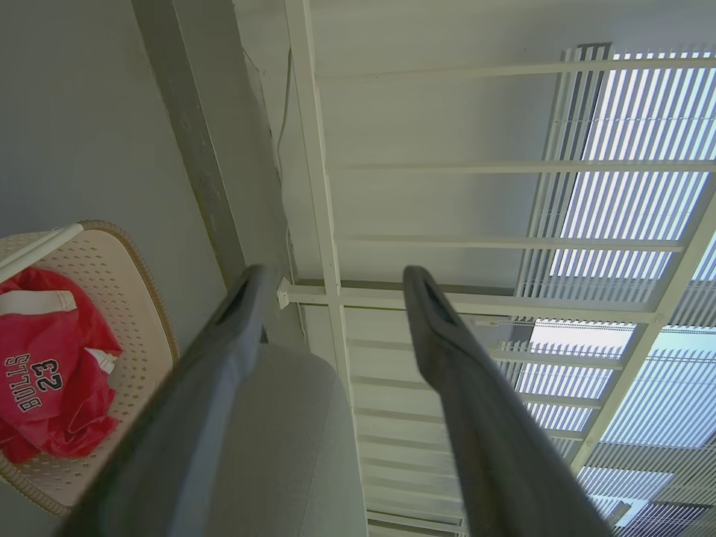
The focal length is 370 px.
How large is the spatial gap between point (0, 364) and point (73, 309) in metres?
0.11

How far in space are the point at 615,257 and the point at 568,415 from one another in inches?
25.14

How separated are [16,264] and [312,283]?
3.309 feet

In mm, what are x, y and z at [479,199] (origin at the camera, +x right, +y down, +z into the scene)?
(350, -201, 1086)

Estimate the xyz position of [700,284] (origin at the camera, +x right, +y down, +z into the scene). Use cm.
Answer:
(96.8, 4.5, 108.5)

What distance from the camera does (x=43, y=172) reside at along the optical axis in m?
0.42

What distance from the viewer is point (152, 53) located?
0.58m

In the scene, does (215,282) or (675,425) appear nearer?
(215,282)

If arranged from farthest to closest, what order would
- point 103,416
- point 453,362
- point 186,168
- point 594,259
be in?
point 594,259 > point 186,168 > point 103,416 > point 453,362

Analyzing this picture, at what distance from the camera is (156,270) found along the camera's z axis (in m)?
0.64

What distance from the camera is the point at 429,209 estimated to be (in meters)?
1.13

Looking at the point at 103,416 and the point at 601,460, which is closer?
the point at 103,416

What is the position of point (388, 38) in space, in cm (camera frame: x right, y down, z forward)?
(6.9, -52.6, 81.9)

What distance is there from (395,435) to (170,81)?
4.627 feet

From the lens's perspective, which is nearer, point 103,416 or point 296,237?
point 103,416

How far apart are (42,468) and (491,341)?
1.12m

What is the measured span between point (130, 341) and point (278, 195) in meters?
0.66

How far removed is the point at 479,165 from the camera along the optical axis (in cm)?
78.7

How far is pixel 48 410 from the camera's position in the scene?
0.34m

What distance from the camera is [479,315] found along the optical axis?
44.23 inches

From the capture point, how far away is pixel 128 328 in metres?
0.48

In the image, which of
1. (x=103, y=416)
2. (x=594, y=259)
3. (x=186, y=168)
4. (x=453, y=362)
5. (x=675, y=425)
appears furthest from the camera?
(x=675, y=425)

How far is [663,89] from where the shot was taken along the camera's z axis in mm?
772
